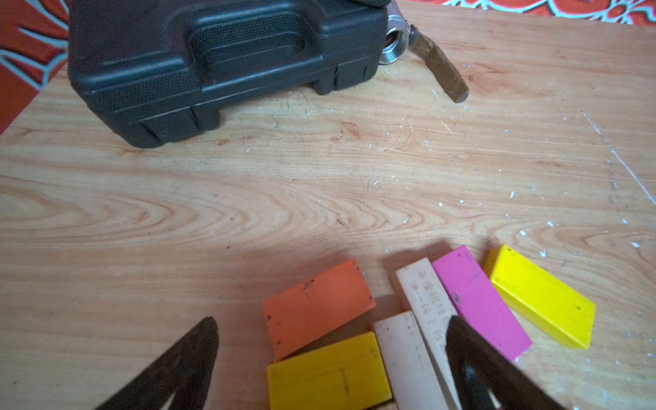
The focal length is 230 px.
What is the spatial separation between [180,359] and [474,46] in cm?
38.8

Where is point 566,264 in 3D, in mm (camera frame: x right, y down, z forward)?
(170, 45, 166)

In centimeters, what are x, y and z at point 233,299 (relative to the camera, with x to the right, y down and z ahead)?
(-6.2, 6.0, 14.4)

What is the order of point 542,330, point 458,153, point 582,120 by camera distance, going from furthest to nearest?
point 582,120 > point 458,153 > point 542,330

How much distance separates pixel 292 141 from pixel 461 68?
217mm

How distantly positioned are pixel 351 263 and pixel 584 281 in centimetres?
16.7

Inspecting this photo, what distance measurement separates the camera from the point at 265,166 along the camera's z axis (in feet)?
0.621

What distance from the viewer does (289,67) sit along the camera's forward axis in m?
0.179

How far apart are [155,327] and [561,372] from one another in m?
0.242

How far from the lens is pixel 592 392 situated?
133mm

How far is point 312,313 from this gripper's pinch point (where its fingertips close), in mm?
39

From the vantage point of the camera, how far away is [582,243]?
173 millimetres

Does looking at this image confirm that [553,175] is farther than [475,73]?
No

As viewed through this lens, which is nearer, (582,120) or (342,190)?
(342,190)

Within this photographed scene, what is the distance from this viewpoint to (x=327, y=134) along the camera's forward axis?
0.208 m

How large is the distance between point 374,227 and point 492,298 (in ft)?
0.270

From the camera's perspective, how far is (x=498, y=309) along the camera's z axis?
0.138m

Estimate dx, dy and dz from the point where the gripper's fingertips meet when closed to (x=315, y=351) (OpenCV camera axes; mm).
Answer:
(-9, 27, 28)

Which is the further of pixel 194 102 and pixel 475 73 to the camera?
pixel 475 73

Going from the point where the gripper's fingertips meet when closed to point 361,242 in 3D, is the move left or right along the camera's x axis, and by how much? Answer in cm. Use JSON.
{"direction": "right", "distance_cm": 2.1}

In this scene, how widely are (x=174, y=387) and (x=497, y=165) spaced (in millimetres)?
250

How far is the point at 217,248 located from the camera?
158 millimetres

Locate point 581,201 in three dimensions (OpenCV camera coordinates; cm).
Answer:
(20.7, 0.3, 19.0)

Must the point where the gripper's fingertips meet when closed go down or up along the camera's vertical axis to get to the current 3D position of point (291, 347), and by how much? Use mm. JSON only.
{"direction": "down", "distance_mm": 25}

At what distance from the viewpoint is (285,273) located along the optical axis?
0.153 meters

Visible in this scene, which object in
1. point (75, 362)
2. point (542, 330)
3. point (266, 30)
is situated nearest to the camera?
point (75, 362)

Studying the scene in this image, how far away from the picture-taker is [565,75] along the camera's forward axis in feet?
0.888
